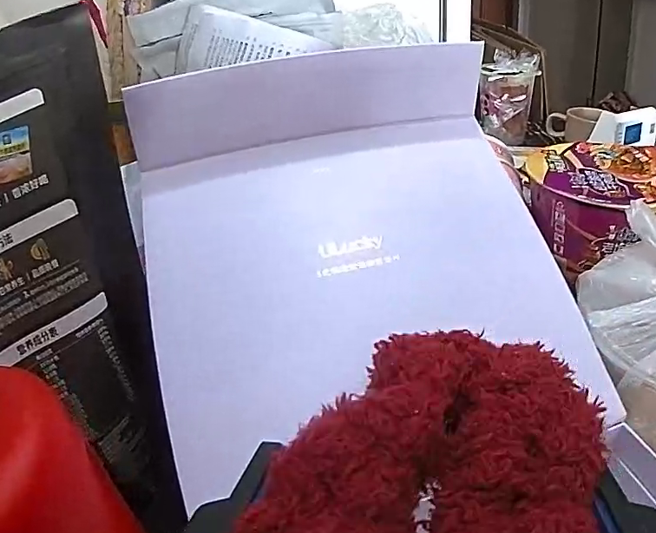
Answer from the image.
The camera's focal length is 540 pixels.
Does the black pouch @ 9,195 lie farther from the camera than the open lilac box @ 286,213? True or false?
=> false
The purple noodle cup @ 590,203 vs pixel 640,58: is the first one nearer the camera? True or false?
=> true
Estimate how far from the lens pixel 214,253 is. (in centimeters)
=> about 28.2 cm
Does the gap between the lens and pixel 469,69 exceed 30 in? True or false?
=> false
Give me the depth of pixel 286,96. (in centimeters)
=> about 30.8 cm
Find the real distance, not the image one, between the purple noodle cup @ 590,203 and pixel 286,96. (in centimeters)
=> about 23.5 cm
